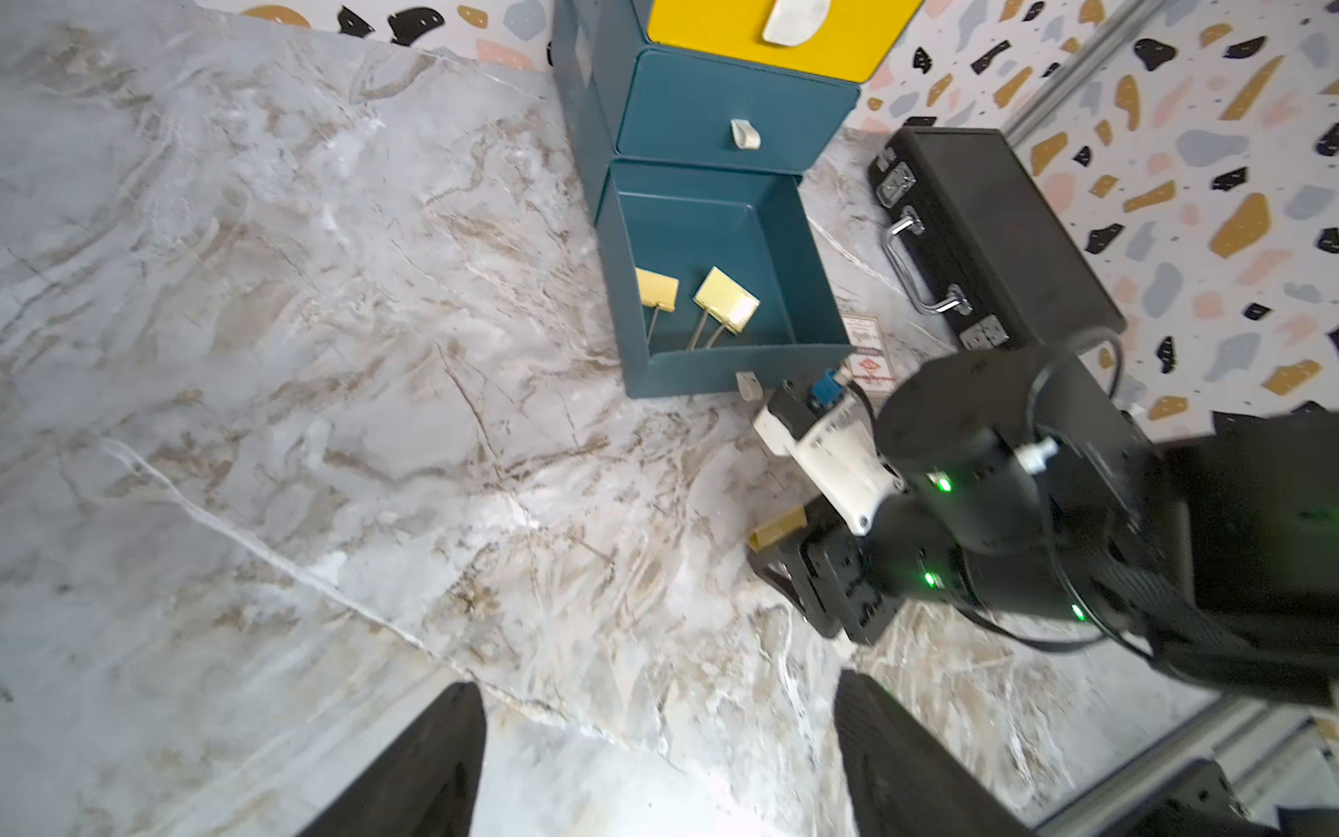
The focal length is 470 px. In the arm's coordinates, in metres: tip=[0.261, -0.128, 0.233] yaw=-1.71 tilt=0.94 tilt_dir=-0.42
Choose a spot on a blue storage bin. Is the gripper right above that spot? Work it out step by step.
Blue storage bin: at (671, 94)
Going straight down, the gripper lands at: (533, 675)
Error right in the image: about 0.041 m
Error up in the image: about 0.333 m
Image right, in the arm's axes = (cos(yaw), sin(yaw)) = (cos(-1.71), sin(-1.71)) = (-0.139, -0.990)
Image up, in the arm's axes = (-sin(yaw), cos(yaw)) = (0.990, -0.139)
Move = error right * image right + error up * image up = 0.041 * (-0.139, -0.990) + 0.333 * (0.990, -0.139) = (0.324, -0.087) m
New position = tip + move = (0.261, -0.128) + (0.324, -0.087) = (0.585, -0.215) m
Distance to move = sqrt(0.324^2 + (-0.087)^2) = 0.335 m
Lined up (within 0.02 m)? 0.335 >= 0.02, so no
